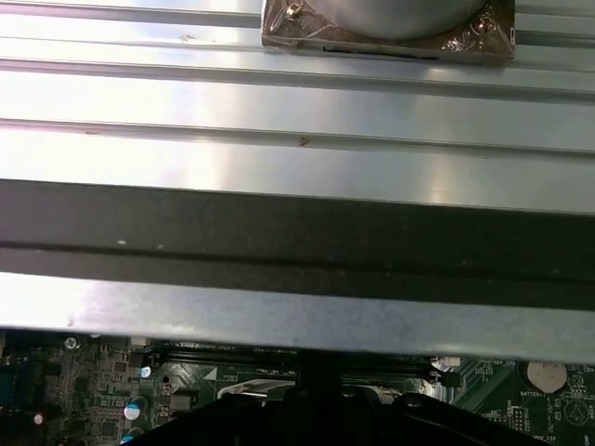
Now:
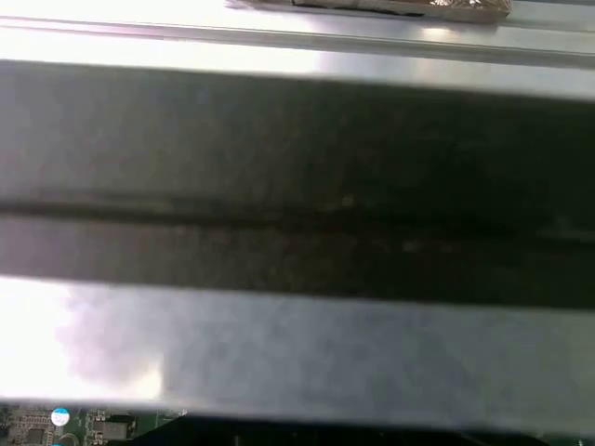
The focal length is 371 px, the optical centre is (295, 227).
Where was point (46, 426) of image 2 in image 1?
[116, 421]
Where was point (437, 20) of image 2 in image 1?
[451, 63]
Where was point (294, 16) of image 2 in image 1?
[325, 60]
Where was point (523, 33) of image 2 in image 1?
[527, 74]
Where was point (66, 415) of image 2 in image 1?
[137, 410]
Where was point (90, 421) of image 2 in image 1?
[155, 417]
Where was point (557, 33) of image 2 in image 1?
[557, 73]
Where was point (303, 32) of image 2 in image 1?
[333, 74]
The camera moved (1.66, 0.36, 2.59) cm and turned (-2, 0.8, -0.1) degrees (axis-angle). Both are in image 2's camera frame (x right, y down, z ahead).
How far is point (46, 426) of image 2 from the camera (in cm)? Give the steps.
Match in image 1: (116, 421)
Lens distortion: small
With the camera's turn undone = (116, 421) rotated by (2, -0.8, 0.1) degrees = (112, 406)
Parallax in x = 112 - 46 = 66 px
Pixels from centre = 112 - 295 = -183 px
Depth = (focal length · move right - pixels from centre · move ahead) / parallax = (371 · 1.66 - (-183) · 2.59) / 66 = (615.86 - (-473.97)) / 66 = 1089.83 / 66 = 16.5 cm
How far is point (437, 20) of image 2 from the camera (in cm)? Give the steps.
Match in image 1: (451, 63)
Lens distortion: small
With the camera's turn undone = (451, 63) rotated by (2, -0.8, 0.1) degrees = (448, 49)
Parallax in y = 49 - 20 = 29 px
Pixels from centre = 49 - 227 = -178 px
Depth = (focal length · move down - pixels from centre · move ahead) / parallax = (371 · 0.36 - (-178) · 2.59) / 29 = (133.56 - (-461.02)) / 29 = 594.58 / 29 = 20.5 cm
